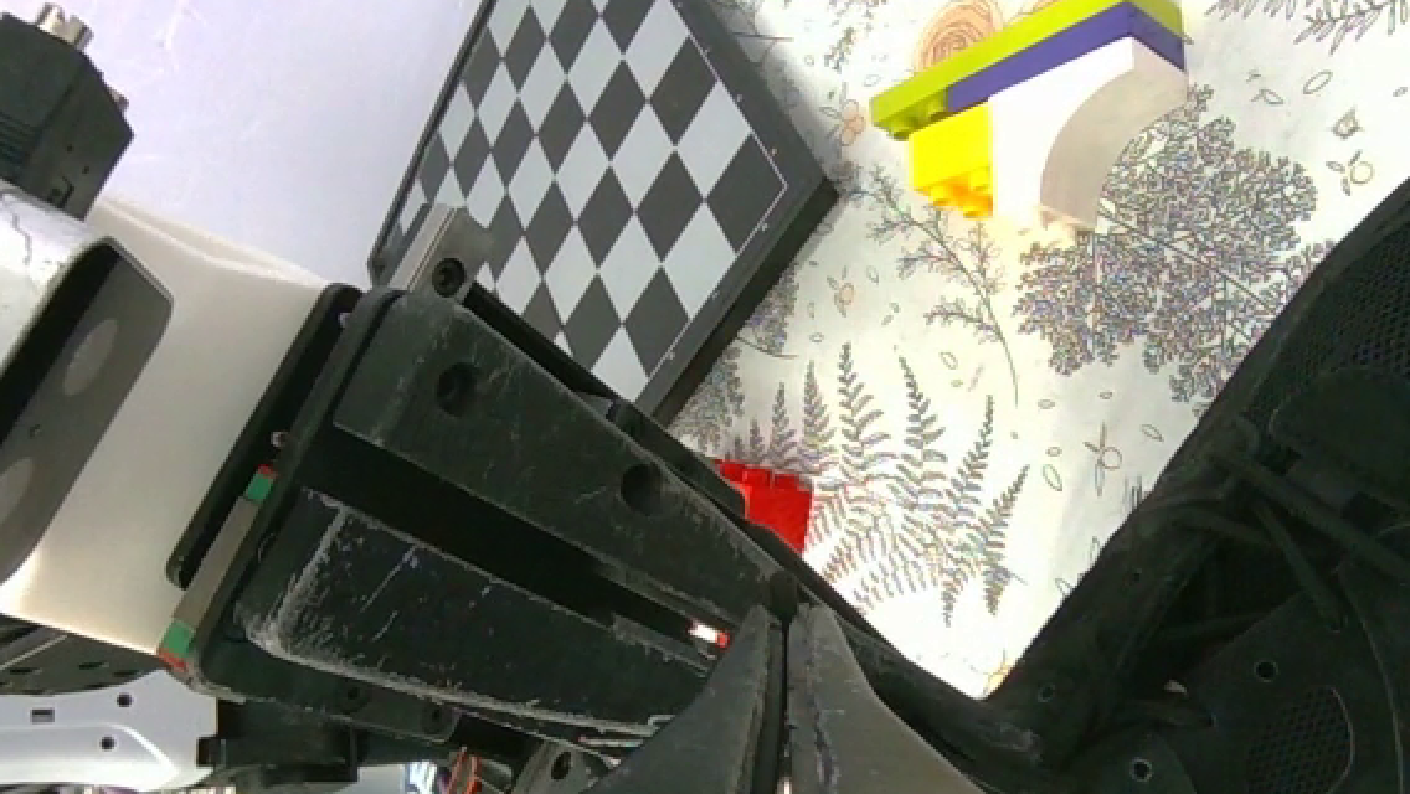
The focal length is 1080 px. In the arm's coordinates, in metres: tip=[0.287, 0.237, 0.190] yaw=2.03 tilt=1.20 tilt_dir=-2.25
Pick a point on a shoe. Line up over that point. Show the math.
Shoe: at (1408, 601)
Where the gripper would land: (1145, 630)
Error right in the picture ~ 0.042 m
Error up in the picture ~ 0.005 m
Picture right, in the arm's axes = (cos(yaw), sin(yaw)) = (cos(2.03), sin(2.03)) = (-0.443, 0.896)
Picture up, in the arm's axes = (-sin(yaw), cos(yaw)) = (-0.896, -0.443)
Move = error right * picture right + error up * picture up = 0.042 * (-0.443, 0.896) + 0.005 * (-0.896, -0.443) = (-0.023, 0.035) m
New position = tip + move = (0.287, 0.237) + (-0.023, 0.035) = (0.264, 0.272) m
Distance to move = sqrt((-0.023)**2 + 0.035**2) = 0.042 m
Lined up to begin with (within 0.02 m)? 0.042 >= 0.02, so no
